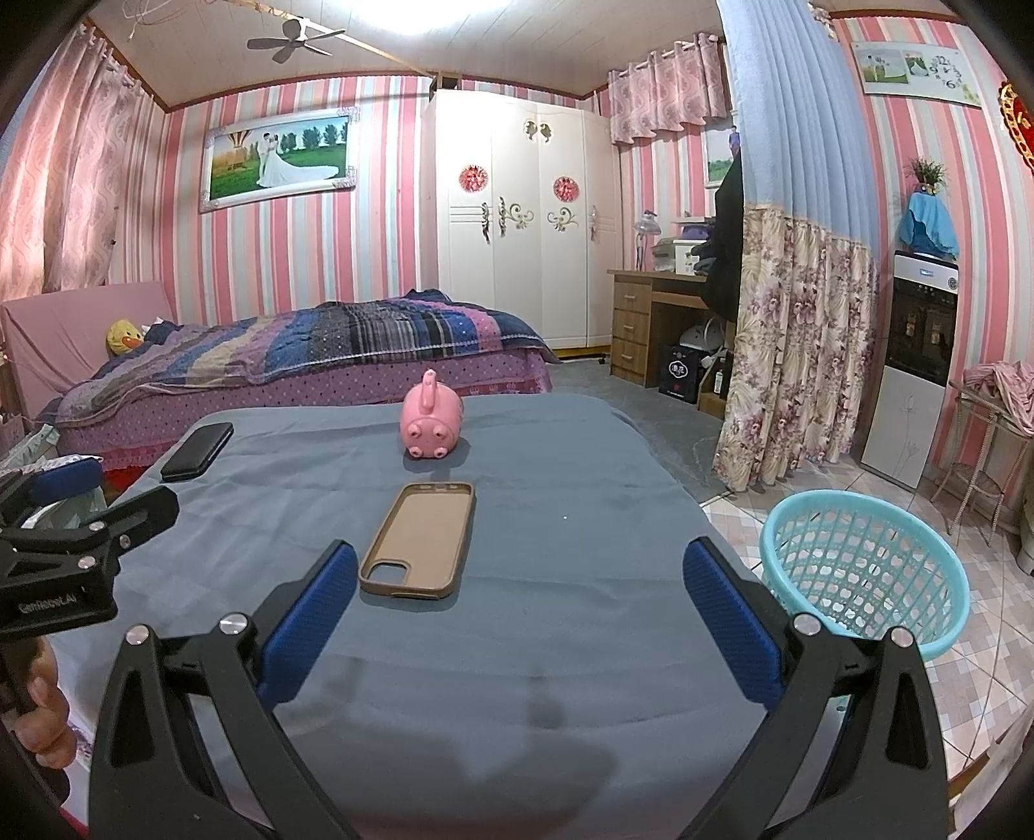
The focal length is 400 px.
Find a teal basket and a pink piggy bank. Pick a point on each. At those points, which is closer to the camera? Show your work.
Teal basket: pixel (845, 558), depth ≈ 33.9 cm
Pink piggy bank: pixel (432, 409), depth ≈ 44.2 cm
Comparison: 33.9 < 44.2
Closer: teal basket
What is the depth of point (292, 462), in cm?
44.4
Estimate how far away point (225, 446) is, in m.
0.48
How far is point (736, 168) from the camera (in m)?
1.33
